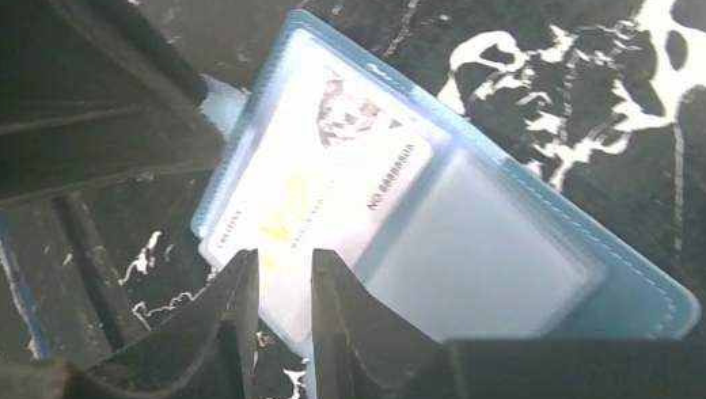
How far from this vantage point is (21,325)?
358mm

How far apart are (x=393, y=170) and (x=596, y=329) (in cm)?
7.2

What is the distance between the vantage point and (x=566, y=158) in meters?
0.168

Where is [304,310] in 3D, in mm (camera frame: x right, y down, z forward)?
(-17, 38, 205)

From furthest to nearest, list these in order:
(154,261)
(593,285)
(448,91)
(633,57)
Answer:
(154,261)
(448,91)
(633,57)
(593,285)

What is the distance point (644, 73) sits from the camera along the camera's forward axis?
157 millimetres

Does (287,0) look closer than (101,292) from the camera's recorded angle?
Yes

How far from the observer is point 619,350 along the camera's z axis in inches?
1.40

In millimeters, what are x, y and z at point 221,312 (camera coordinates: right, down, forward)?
(-23, 19, 100)

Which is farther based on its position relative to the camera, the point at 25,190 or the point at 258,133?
the point at 258,133

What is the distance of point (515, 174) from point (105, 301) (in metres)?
0.237

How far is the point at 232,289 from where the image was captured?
0.113 metres

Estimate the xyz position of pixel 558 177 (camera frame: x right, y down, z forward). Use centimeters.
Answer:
(5.6, -0.6, 17.0)

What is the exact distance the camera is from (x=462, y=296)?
15.7cm

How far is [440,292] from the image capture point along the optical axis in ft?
0.536

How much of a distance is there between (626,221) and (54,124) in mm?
154

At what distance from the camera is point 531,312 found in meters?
0.142

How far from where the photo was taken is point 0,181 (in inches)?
6.08

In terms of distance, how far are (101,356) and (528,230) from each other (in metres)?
0.259

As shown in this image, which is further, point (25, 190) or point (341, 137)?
point (341, 137)

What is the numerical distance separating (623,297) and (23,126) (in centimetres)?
15.3

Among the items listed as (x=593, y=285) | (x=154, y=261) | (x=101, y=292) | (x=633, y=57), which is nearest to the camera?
(x=593, y=285)

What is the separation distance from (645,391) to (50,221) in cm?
36.8
